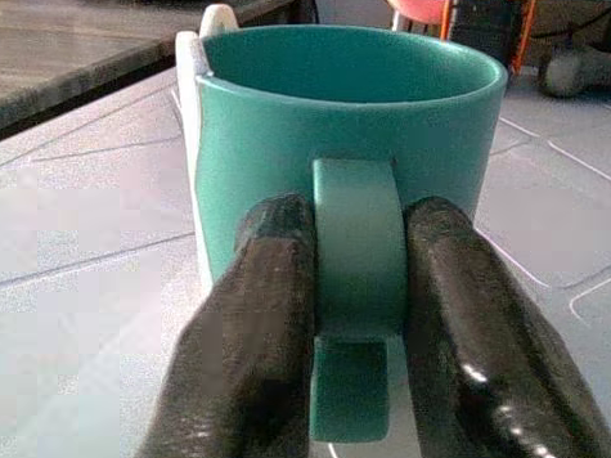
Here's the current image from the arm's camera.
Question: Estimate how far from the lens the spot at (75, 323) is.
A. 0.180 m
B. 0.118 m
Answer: A

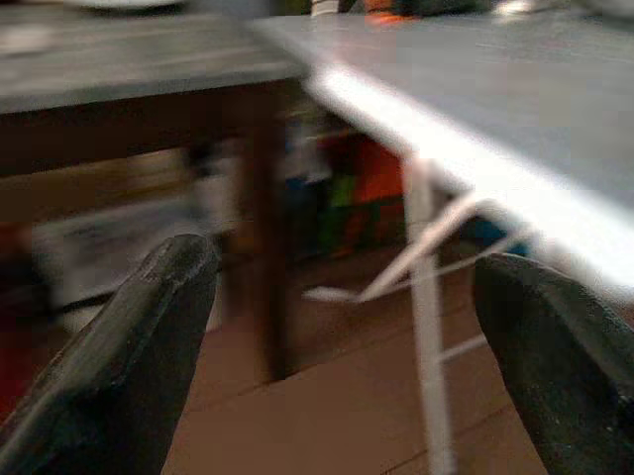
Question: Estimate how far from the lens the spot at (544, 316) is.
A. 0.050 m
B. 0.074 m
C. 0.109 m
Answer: B

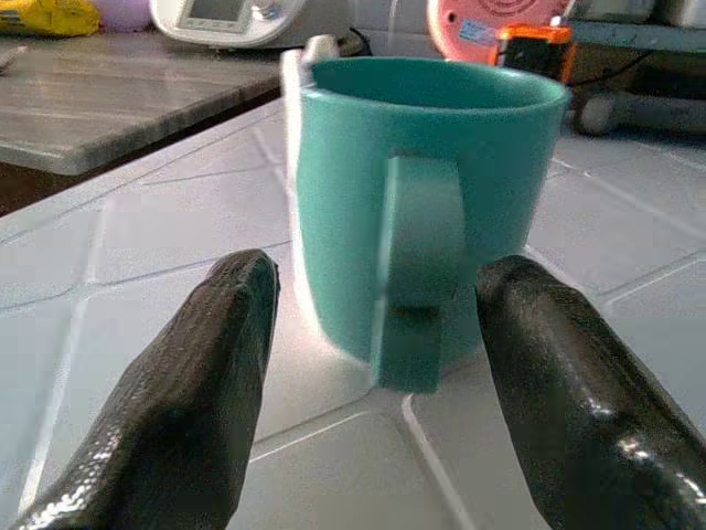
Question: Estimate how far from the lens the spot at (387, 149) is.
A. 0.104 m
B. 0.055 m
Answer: A

